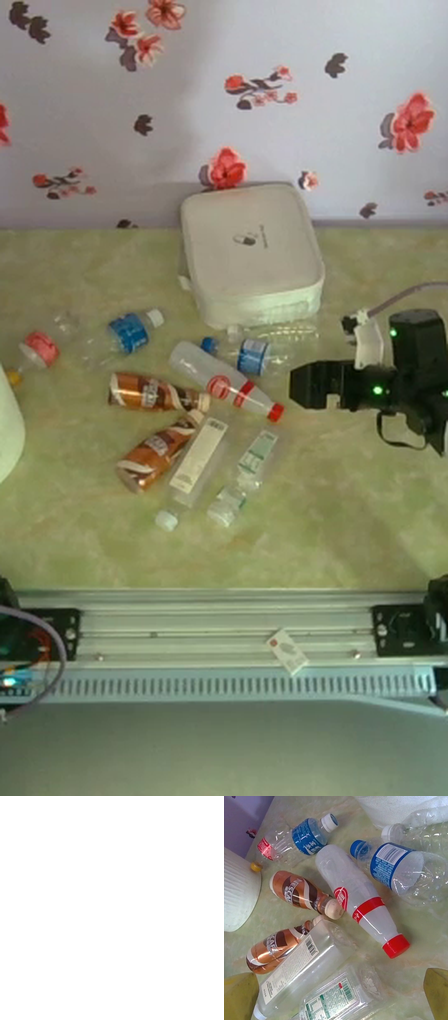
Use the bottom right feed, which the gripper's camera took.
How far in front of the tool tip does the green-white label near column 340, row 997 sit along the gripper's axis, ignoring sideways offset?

The green-white label near column 340, row 997 is 72 mm ahead.

